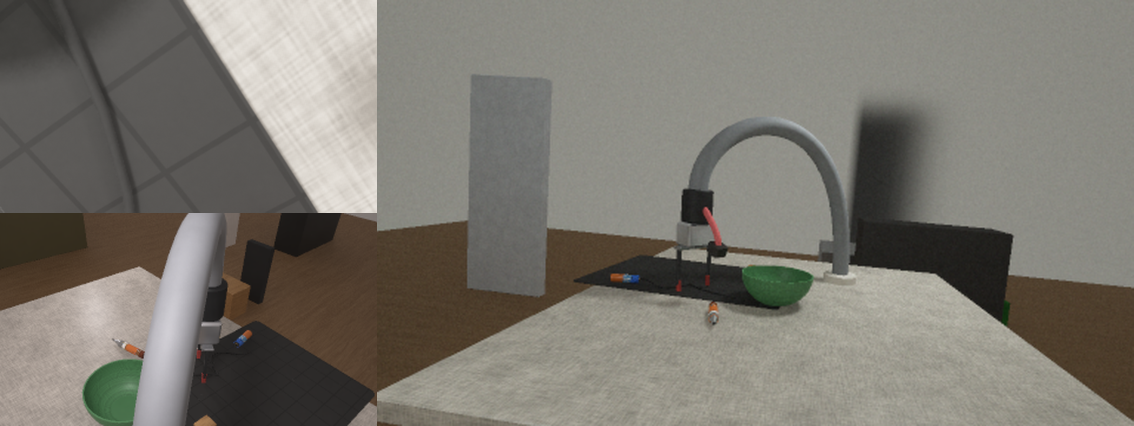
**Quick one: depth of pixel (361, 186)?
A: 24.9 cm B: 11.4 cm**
B

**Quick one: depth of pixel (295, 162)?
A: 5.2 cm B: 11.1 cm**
B

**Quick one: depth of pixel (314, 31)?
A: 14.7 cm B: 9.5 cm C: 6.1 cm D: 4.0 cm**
B

